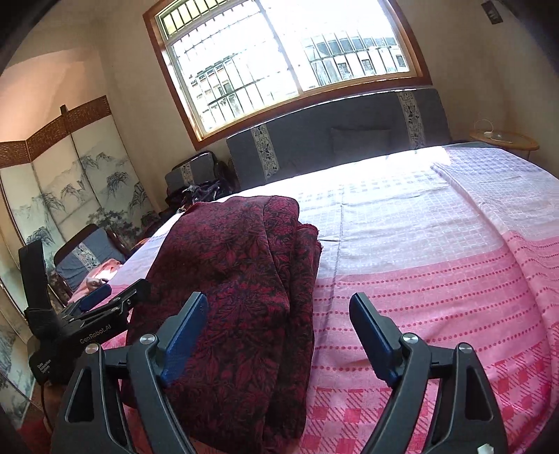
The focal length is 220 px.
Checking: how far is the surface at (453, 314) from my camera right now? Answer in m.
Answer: 0.134
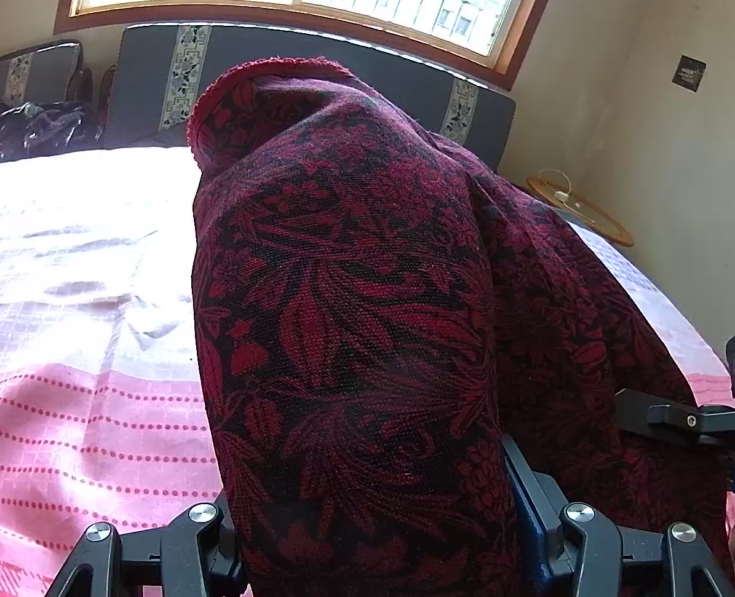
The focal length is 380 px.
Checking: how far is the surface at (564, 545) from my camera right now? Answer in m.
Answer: 0.063
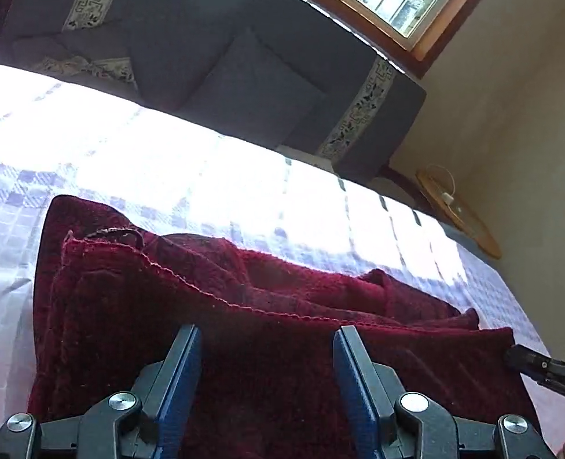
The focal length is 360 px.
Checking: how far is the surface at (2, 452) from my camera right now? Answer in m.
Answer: 0.047
